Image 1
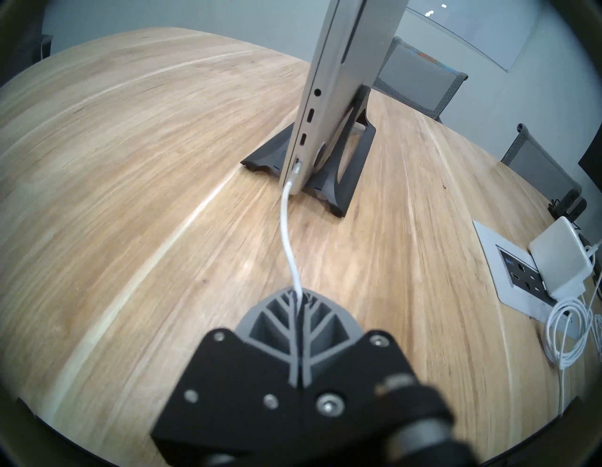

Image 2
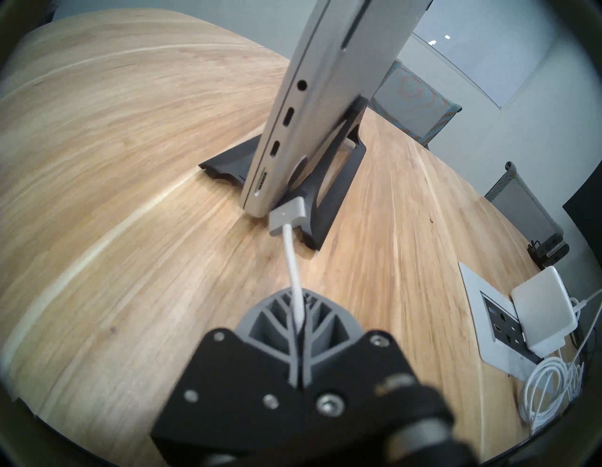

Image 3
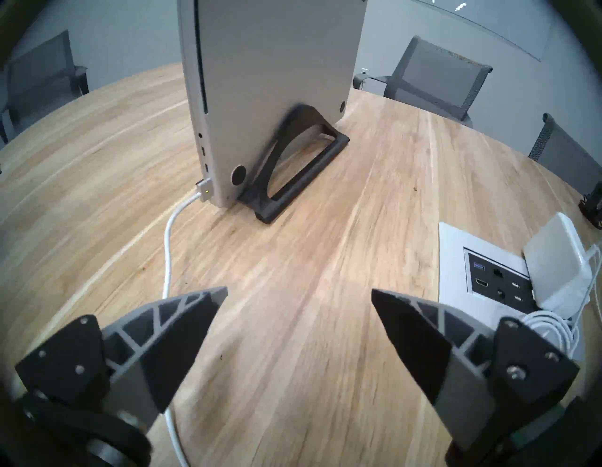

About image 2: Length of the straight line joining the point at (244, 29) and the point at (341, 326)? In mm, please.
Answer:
2601
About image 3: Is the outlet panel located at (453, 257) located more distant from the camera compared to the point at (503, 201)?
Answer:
no
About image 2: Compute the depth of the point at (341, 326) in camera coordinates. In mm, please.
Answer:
78
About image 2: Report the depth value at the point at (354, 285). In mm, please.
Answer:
150
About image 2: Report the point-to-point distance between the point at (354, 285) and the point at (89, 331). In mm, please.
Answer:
141
